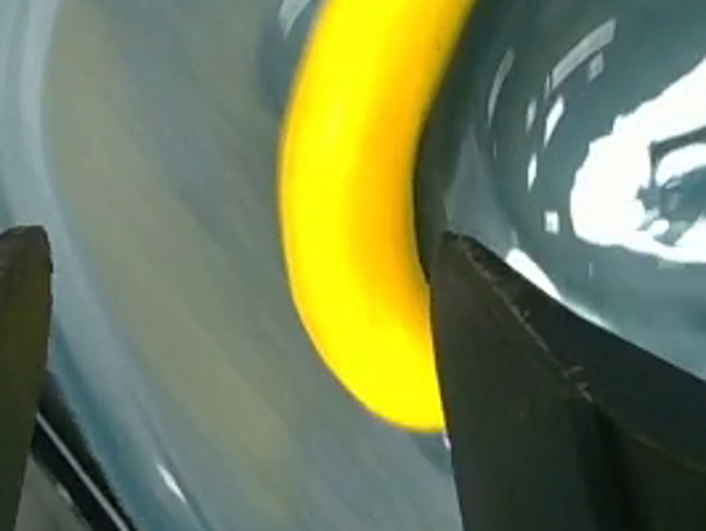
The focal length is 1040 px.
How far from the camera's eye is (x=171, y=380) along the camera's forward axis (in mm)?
335

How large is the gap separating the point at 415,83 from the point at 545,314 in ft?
0.44

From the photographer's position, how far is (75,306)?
0.33 meters

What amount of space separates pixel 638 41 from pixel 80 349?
0.651 ft

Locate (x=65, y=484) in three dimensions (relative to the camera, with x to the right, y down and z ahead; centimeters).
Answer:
(-10.1, 7.6, 36.8)

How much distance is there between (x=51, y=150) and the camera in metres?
0.31

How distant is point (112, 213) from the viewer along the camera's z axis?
0.32m

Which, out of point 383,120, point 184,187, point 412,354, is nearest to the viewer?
point 383,120

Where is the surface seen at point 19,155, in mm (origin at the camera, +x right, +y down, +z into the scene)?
(-104, -34, 315)

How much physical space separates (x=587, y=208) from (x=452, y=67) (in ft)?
0.16

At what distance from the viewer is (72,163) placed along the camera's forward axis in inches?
12.26

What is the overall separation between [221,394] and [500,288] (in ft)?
0.72

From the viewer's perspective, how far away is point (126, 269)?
322mm

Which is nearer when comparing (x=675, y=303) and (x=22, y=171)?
(x=675, y=303)

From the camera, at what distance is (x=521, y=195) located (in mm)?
276

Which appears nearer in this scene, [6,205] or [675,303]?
[675,303]

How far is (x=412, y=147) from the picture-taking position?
0.827 ft

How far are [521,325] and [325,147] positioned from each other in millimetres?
141

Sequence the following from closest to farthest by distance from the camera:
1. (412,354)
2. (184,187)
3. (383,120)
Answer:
1. (383,120)
2. (412,354)
3. (184,187)

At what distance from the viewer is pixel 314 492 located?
337 mm

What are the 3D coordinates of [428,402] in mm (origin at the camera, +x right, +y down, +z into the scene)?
(19, 34, 277)

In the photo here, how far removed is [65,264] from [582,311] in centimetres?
15.8
